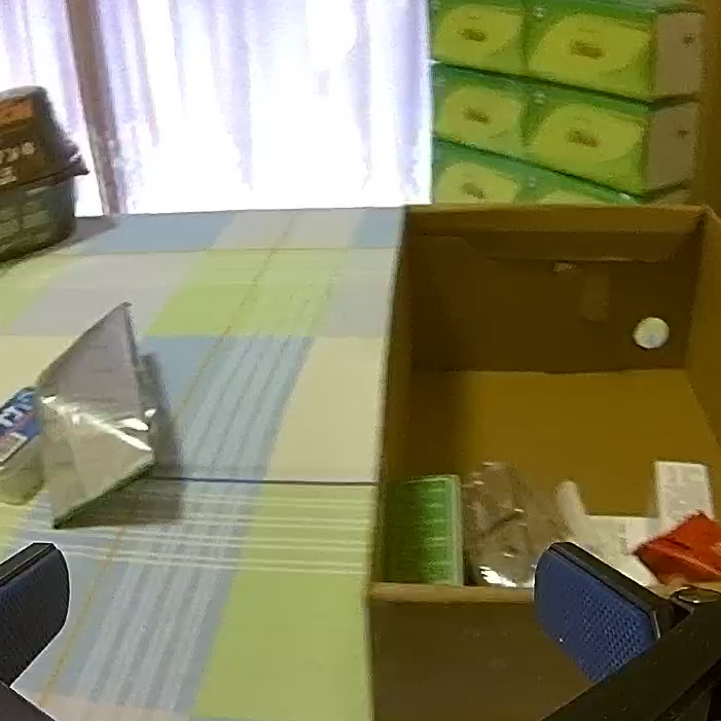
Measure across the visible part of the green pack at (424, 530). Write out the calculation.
Physical size ≈ 3.5 cm
Opposite edges: (381, 530), (463, 530)
Apparent size = 463 - 381 = 82 px
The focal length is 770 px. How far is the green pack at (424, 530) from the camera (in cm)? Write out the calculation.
Distance = focal length · physical size / apparent size = 770 · 3.5 / 82 = 32.9 cm
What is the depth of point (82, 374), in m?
0.50
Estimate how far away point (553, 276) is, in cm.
49.9
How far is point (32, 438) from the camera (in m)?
0.48
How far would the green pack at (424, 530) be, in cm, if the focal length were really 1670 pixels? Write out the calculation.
Distance = focal length · physical size / apparent size = 1670 · 3.5 / 82 = 71.3 cm
